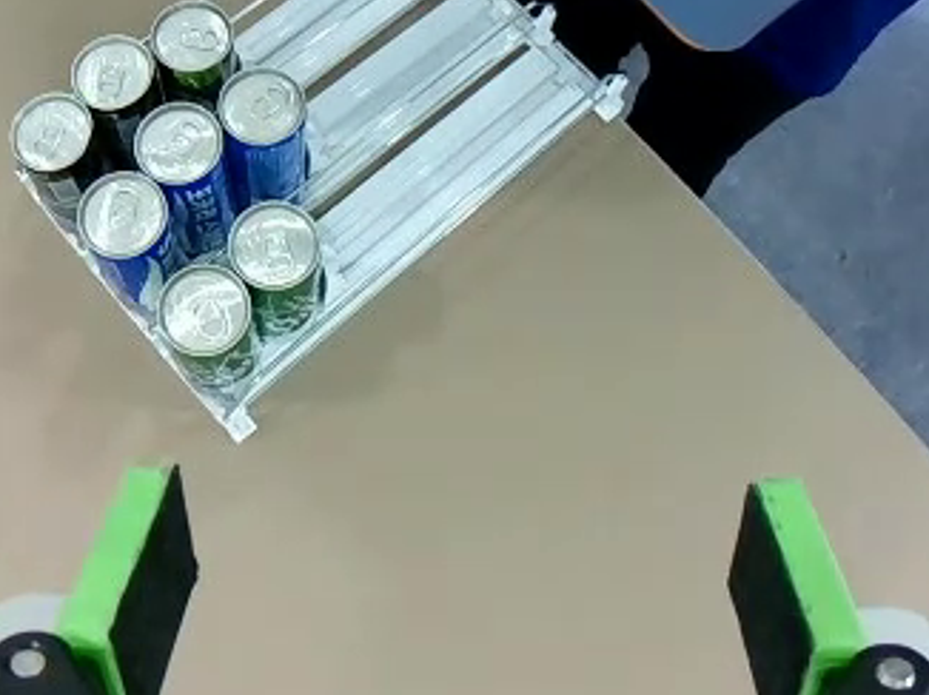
- Any idea how wide the blue POCARI SWEAT can @ <126, 243> is?
- It measures about 45 mm.
